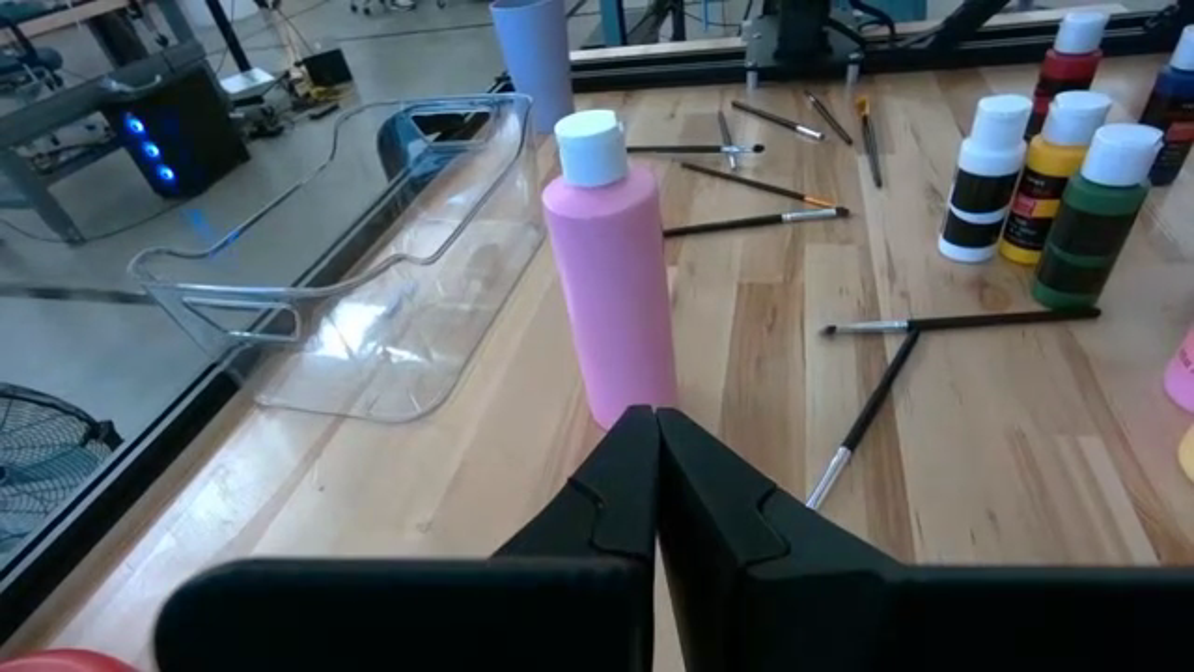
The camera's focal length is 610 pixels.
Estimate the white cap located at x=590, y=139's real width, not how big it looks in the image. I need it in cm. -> 2.6 cm
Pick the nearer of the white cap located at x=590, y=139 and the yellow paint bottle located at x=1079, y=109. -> The closer one is the white cap.
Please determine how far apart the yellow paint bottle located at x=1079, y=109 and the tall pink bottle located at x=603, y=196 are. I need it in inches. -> Estimated: 10.9 in.
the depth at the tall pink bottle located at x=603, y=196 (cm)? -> The tall pink bottle located at x=603, y=196 sits about 24.4 cm away.
